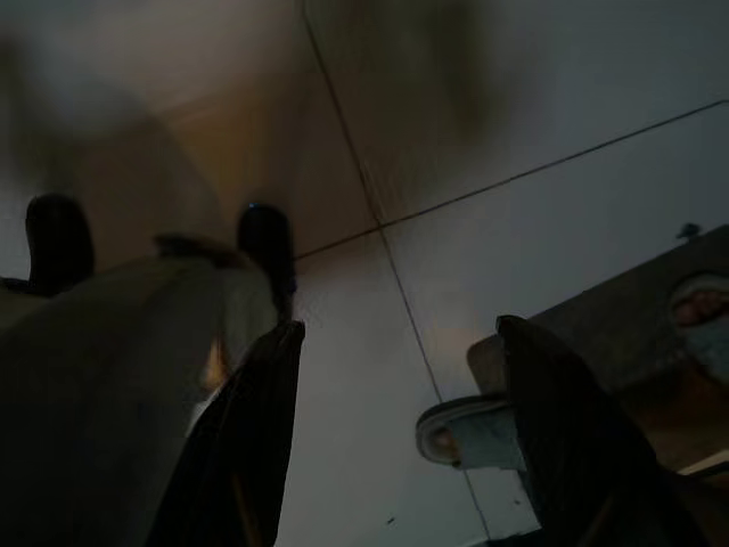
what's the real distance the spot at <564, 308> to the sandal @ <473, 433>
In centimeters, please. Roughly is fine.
23
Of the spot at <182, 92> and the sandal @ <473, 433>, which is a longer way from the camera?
sandal @ <473, 433>
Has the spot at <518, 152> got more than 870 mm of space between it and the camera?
nope
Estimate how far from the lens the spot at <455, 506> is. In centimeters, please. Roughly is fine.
74
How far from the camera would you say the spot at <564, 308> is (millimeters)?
685
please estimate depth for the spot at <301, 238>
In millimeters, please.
620
